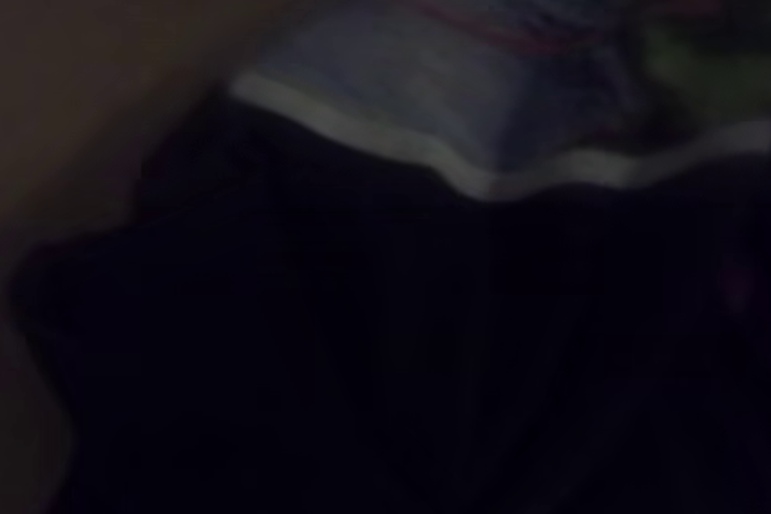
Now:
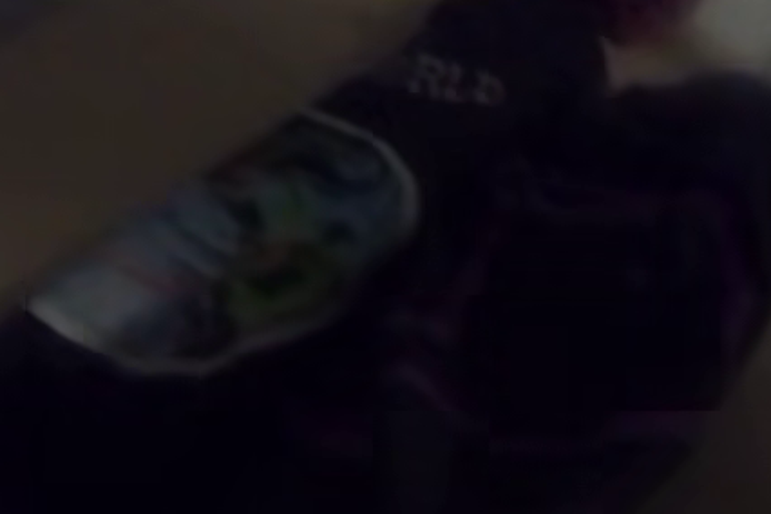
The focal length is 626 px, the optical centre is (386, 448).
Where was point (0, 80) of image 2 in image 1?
out of view
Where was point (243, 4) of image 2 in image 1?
out of view
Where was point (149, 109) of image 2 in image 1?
out of view
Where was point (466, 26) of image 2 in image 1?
out of view
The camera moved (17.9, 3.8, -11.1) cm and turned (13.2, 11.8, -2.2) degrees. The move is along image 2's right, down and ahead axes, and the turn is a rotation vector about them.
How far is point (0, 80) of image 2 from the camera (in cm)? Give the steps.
Match in image 1: out of view, so can't triangulate
Estimated depth ≈ 33.7 cm
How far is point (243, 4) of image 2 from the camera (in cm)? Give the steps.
Match in image 1: out of view, so can't triangulate
Estimated depth ≈ 41.6 cm
